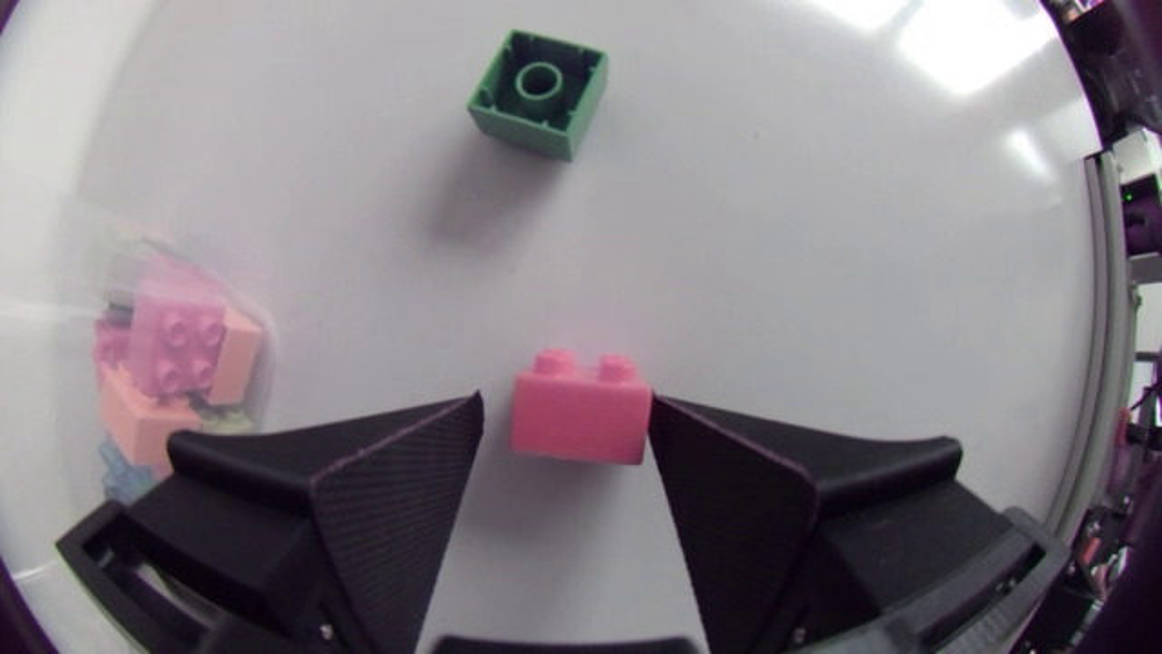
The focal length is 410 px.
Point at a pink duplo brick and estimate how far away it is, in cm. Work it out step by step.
Location: (581, 416)
Edge pixels: (513, 399), (649, 413)
Span in pixels = √((649 − 513)² + (413 − 399)²) = 137 px
Real span ≈ 3.1 cm
Distance from the camera = focal length × real span ÷ span in pixels = 410 × 3.1 ÷ 137 = 9.3 cm
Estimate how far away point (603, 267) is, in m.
0.12
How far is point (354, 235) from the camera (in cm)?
13.1
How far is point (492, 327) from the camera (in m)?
0.12
